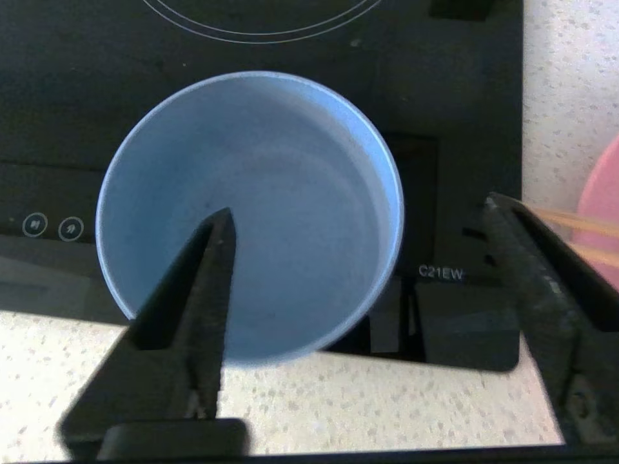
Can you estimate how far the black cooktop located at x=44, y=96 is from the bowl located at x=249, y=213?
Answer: They're about 140 millimetres apart.
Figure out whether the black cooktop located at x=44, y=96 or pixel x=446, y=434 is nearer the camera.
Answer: Pixel x=446, y=434 is the nearer one.
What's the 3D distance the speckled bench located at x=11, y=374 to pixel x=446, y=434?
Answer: That's roughly 201 millimetres.
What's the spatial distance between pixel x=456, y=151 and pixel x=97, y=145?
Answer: Estimated: 189 millimetres.
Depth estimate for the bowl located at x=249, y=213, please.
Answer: Estimated at 211 millimetres.
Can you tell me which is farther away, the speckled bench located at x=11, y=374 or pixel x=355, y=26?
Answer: Pixel x=355, y=26.
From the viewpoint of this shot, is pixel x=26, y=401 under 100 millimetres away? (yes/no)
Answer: no
